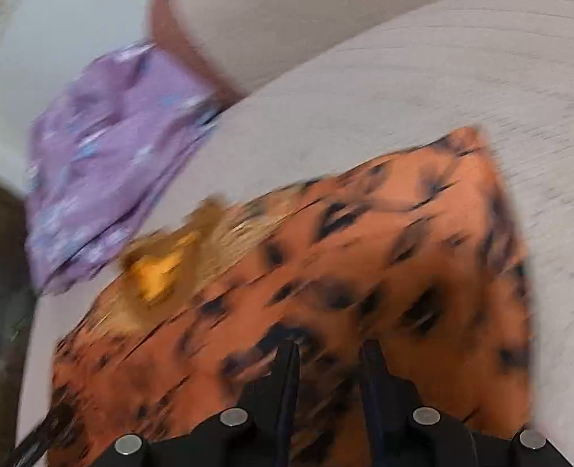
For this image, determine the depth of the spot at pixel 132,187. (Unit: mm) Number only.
398
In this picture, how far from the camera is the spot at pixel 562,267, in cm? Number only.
12.0
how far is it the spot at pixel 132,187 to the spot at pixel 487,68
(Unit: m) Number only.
0.388
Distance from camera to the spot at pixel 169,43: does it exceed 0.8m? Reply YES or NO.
NO
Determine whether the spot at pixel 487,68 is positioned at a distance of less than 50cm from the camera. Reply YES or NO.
YES
